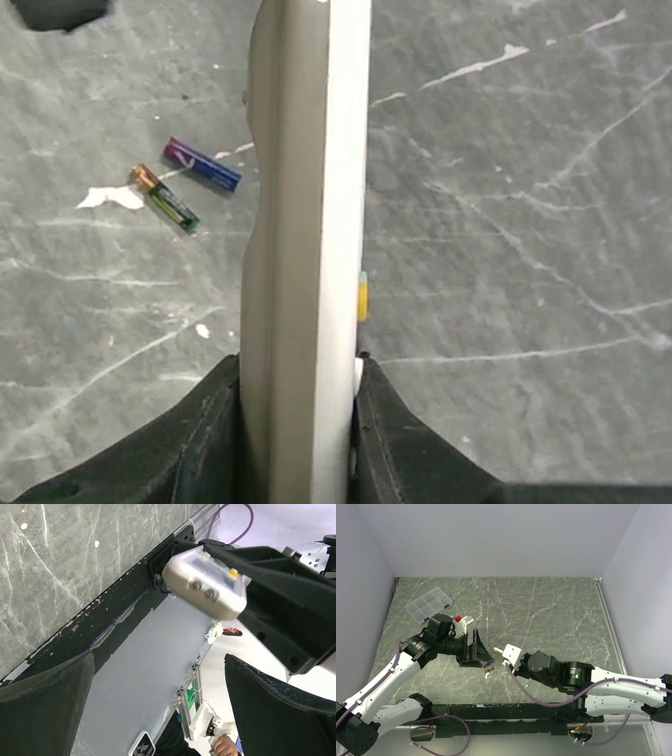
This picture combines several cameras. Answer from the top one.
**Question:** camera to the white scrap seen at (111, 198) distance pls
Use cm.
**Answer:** 34.0

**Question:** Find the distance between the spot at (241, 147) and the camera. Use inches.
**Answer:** 14.8

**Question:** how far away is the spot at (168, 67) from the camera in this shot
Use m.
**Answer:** 0.368

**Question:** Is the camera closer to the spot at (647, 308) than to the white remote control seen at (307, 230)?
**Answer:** No.

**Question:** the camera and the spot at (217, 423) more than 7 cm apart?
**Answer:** Yes.

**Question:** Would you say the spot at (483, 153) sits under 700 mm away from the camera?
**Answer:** Yes.

